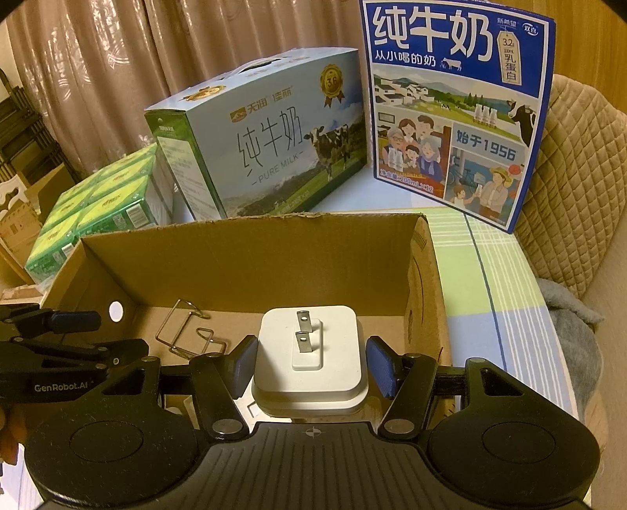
Judging by eye, the cardboard box at pixel <251, 251> is 227 millimeters from the camera.
From where the picture was taken, the white plug adapter at pixel <310, 353> is about 128 millimeters away.
In this image, the depth of pixel <430, 158> is roughly 341 millimeters.
The distance between the lens and pixel <177, 283> is 278 millimeters.
The scene depth at pixel <142, 208> is 340 millimeters.
